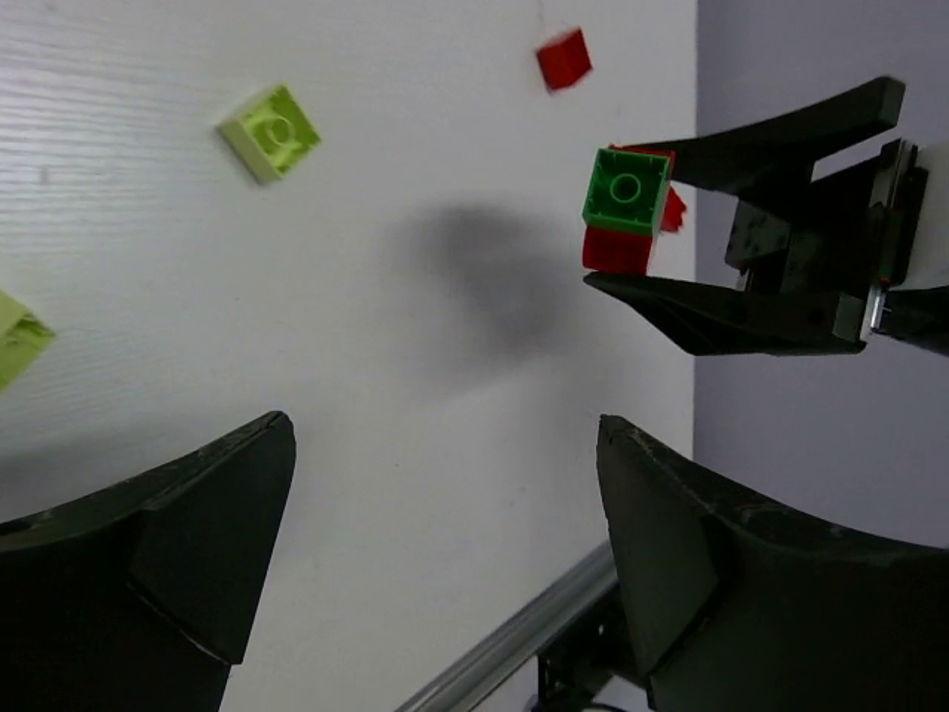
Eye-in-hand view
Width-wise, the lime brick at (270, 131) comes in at 3.8 cm.
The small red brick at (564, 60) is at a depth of 42.0 cm.
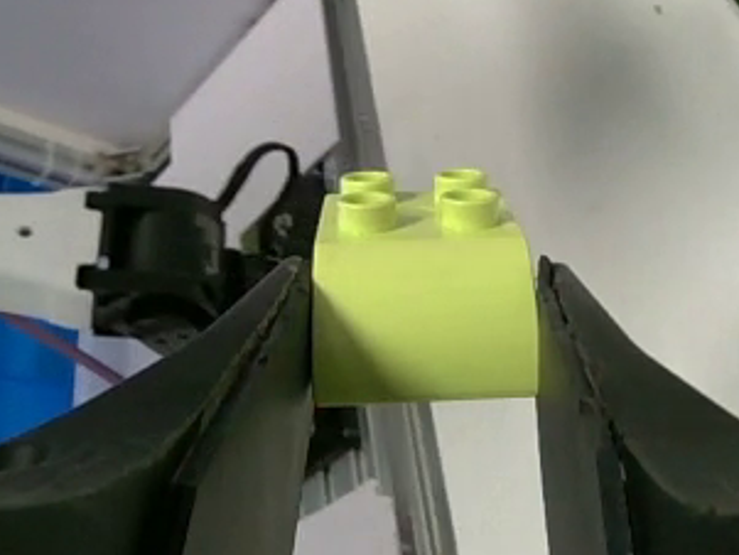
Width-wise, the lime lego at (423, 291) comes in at 3.1 cm.
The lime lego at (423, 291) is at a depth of 13.6 cm.
